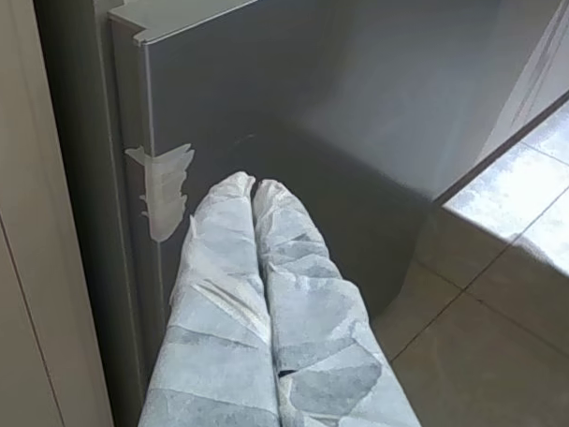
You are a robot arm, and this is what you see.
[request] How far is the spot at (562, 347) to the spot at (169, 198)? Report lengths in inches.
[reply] 40.7 inches
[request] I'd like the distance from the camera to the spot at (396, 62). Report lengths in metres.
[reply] 0.713 metres
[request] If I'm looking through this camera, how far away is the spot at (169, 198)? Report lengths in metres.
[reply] 0.513 metres
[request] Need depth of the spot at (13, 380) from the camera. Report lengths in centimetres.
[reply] 60.5 centimetres
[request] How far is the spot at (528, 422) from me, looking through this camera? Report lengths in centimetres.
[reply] 114.3 centimetres
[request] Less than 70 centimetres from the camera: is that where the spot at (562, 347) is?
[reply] Nope
